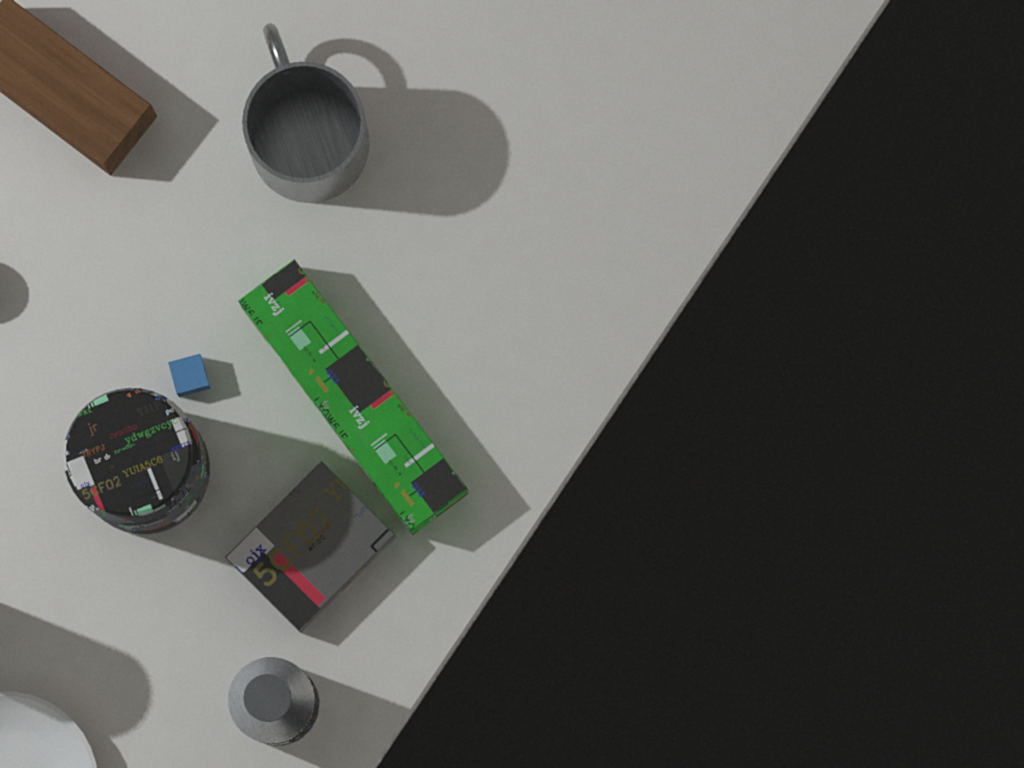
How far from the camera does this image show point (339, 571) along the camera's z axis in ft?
9.068

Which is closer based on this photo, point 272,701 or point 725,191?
point 272,701

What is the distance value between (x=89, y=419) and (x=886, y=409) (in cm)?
115.9

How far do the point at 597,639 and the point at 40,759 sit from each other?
3.130 ft

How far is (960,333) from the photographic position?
12.053 feet

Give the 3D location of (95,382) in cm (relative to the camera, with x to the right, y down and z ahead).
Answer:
(-27.9, -0.1, 280.4)

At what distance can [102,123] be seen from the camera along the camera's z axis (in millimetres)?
2776

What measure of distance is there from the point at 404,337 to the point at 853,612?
0.946 metres

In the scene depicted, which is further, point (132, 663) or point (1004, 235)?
point (1004, 235)

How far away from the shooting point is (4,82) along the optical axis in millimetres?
2779

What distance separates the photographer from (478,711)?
11.933ft

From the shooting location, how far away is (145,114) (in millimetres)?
2781

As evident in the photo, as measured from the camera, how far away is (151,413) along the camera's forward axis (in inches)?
105.28

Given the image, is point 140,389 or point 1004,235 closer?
point 140,389

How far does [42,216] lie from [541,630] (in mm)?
955

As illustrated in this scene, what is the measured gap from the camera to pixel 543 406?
2.802 meters

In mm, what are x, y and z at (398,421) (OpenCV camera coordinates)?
(-75, 25, 2762)
